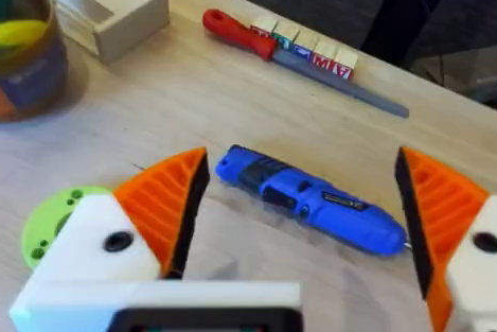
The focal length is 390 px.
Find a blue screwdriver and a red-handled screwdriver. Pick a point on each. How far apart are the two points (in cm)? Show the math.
Blue screwdriver: pixel (312, 203), depth: about 38.1 cm
Red-handled screwdriver: pixel (243, 34), depth: about 51.5 cm
Offset across the image: about 21.9 cm
Depth offset = 51.5 - 38.1 = 13.4 cm
Total distance = sqrt(offset across the image^2 + depth offset^2) = sqrt(21.9^2 + 13.4^2) = 25.7 cm
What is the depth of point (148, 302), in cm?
11.5
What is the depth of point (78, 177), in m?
0.386
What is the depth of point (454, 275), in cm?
12.8
